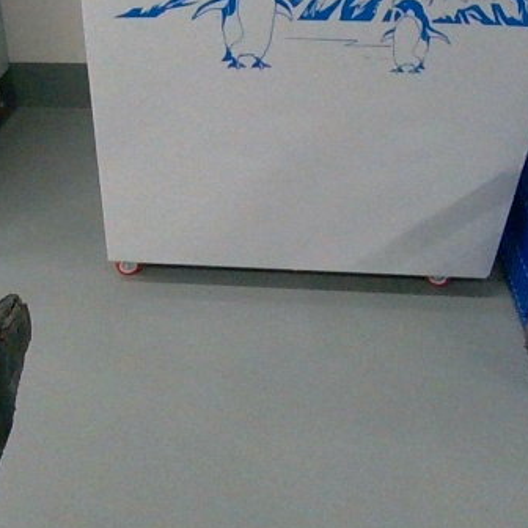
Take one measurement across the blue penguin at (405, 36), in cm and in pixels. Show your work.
Actual size ≈ 6.2 cm
Opposite edges: (386, 13), (423, 58)
Size in the image = √((423 − 386)² + (58 − 13)²) = 58 px
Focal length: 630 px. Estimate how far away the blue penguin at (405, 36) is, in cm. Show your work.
Distance = focal length × actual size / size in the image = 630 × 6.2 / 58 = 67.3 cm
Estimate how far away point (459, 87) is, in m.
0.666
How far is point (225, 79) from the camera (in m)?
0.684
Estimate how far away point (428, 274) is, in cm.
79.3
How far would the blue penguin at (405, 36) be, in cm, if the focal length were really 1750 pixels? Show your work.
Distance = focal length × actual size / size in the image = 1750 × 6.2 / 58 = 187.1 cm
